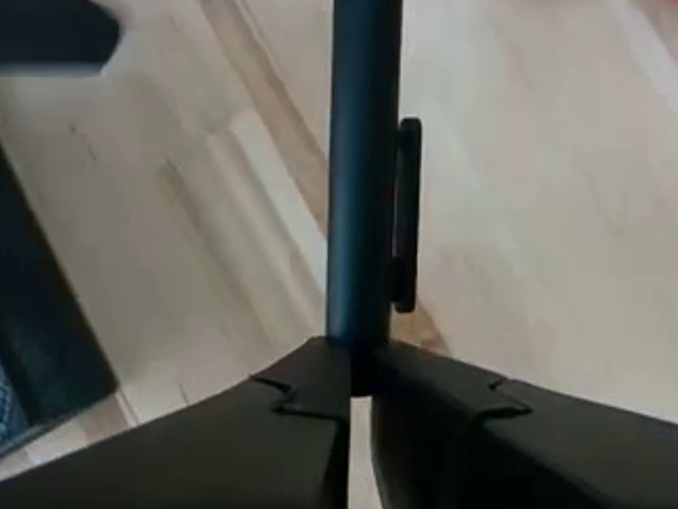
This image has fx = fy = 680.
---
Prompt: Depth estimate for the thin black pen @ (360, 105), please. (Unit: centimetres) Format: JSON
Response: {"answer_cm": 9.5}

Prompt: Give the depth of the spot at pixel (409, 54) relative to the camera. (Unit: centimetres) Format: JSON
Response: {"answer_cm": 18.2}

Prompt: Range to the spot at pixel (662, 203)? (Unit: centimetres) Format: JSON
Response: {"answer_cm": 16.6}

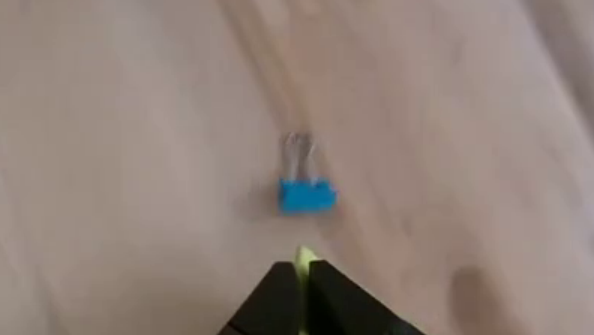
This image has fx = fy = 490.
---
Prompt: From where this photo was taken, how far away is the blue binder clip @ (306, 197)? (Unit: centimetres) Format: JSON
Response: {"answer_cm": 13.9}

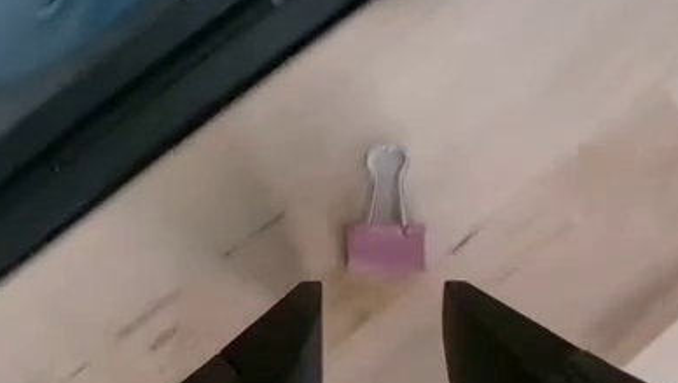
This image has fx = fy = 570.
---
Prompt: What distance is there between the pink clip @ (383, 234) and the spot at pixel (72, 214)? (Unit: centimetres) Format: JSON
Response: {"answer_cm": 6.1}

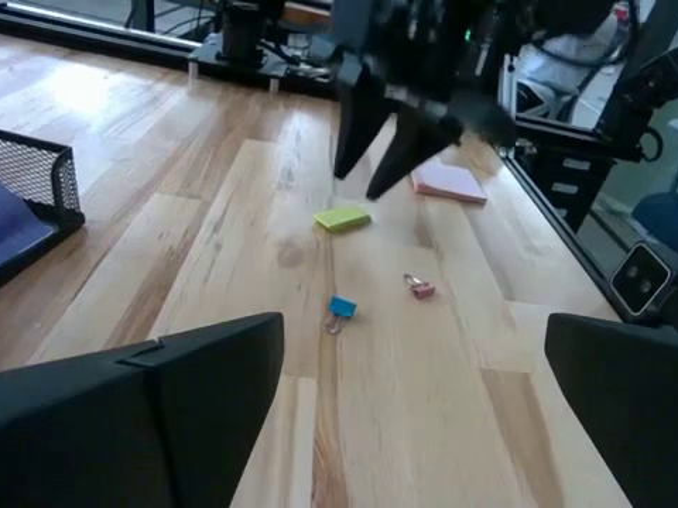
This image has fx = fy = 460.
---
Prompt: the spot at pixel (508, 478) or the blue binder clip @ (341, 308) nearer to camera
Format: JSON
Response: {"answer": "spot at pixel (508, 478)"}

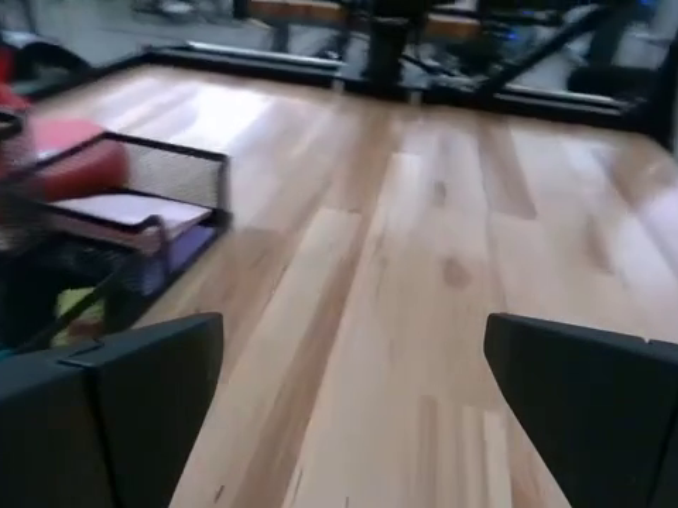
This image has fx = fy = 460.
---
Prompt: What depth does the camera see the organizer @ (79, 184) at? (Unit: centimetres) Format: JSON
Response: {"answer_cm": 33.5}

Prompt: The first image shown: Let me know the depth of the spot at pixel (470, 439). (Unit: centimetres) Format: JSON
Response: {"answer_cm": 6.2}

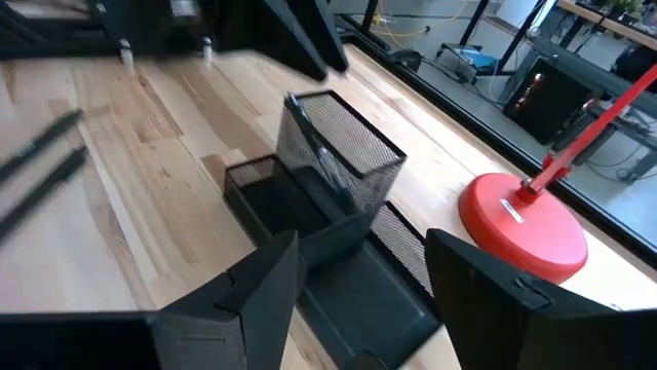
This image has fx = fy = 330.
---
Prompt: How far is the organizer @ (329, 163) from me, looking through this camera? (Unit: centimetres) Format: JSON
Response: {"answer_cm": 26.1}

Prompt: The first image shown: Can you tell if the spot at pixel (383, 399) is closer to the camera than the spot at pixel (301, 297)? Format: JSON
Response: {"answer": true}

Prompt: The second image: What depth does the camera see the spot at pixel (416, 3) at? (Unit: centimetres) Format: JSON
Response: {"answer_cm": 16.7}

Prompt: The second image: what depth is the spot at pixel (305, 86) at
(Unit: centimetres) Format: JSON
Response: {"answer_cm": 15.2}

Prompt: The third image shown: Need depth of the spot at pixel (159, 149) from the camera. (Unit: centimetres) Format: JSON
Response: {"answer_cm": 11.1}

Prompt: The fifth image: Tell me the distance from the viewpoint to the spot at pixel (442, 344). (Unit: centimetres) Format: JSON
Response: {"answer_cm": 26.2}

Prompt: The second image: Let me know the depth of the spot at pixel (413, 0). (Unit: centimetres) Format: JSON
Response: {"answer_cm": 16.7}

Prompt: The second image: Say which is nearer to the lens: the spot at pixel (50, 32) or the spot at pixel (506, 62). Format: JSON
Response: {"answer": "spot at pixel (50, 32)"}

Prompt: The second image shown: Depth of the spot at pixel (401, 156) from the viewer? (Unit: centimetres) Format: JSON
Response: {"answer_cm": 15.4}

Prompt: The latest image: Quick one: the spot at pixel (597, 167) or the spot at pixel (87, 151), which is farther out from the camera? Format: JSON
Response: {"answer": "spot at pixel (597, 167)"}

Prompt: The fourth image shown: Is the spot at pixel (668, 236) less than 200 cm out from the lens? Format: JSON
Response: {"answer": true}

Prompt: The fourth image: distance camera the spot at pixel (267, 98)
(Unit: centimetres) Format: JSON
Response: {"answer_cm": 64.2}

